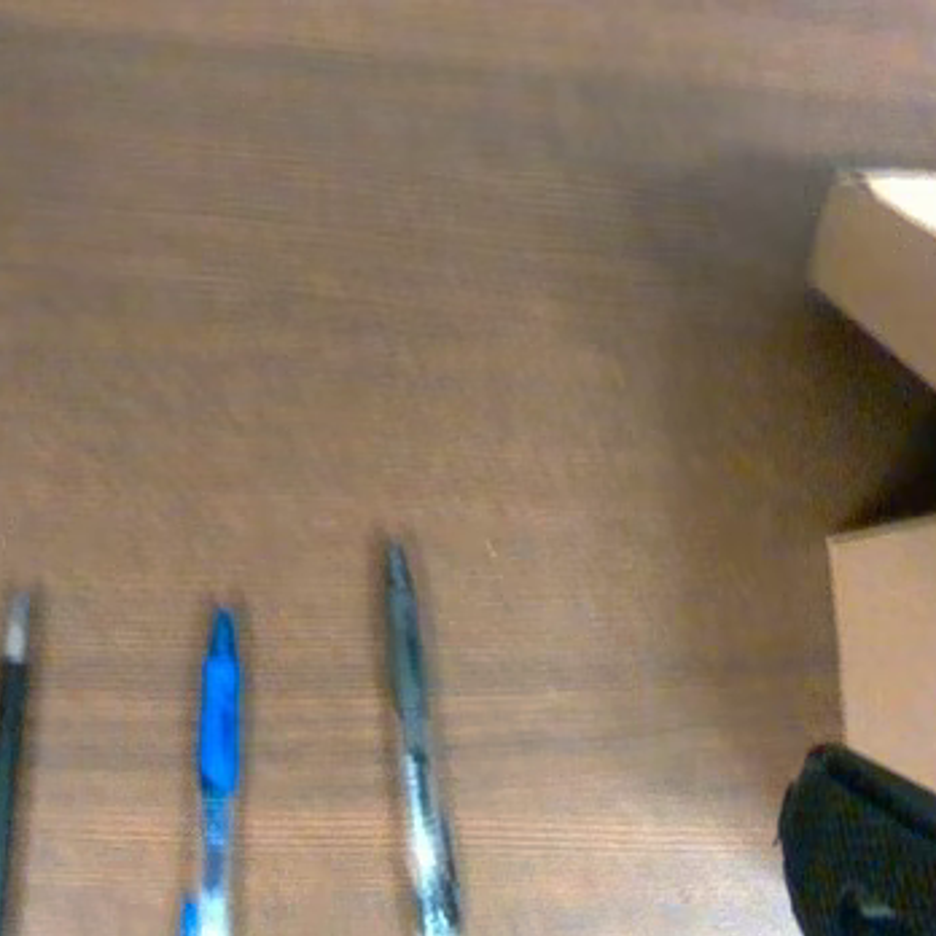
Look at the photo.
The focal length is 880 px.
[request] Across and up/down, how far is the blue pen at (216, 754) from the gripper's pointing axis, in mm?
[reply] Left 49 mm, down 122 mm.
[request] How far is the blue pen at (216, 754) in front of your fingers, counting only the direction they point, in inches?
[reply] 5.3 in.
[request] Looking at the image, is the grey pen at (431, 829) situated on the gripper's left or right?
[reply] Right.
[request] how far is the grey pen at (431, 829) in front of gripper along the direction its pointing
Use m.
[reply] 0.132 m.
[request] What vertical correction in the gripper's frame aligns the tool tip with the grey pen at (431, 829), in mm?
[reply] Down 150 mm.
